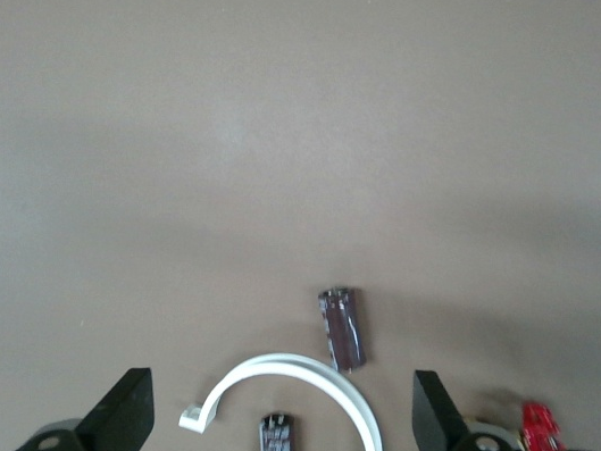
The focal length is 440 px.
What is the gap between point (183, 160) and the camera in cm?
39.6

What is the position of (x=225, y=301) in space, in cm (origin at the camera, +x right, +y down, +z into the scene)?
(-6.7, 6.9, 39.9)

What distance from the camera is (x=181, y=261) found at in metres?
0.407

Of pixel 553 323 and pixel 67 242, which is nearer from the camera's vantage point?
pixel 553 323

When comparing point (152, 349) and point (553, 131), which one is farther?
point (152, 349)

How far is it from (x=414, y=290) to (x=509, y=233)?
0.274 ft

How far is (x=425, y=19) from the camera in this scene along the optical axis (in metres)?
0.326

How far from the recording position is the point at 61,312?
1.490 ft

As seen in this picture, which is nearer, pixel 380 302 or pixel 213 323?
pixel 380 302

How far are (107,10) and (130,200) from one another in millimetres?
173

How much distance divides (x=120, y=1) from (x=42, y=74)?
0.109 m

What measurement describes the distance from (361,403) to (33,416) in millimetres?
365

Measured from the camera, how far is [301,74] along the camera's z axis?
1.170 ft

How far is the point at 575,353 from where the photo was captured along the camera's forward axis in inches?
12.56

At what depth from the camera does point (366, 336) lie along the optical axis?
36.4 centimetres

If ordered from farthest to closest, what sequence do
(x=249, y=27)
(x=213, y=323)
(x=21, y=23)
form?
(x=21, y=23) → (x=213, y=323) → (x=249, y=27)

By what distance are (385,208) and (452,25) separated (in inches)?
5.66

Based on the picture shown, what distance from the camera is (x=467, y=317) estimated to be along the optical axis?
13.35 inches

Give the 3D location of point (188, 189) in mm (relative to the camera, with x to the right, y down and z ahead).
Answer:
(-101, -33, 397)

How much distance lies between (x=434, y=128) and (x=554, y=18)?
0.108 meters

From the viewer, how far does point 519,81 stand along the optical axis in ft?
1.022

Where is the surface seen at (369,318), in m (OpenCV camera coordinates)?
(0.057, 0.077, 0.362)

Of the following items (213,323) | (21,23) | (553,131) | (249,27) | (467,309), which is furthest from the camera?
(21,23)
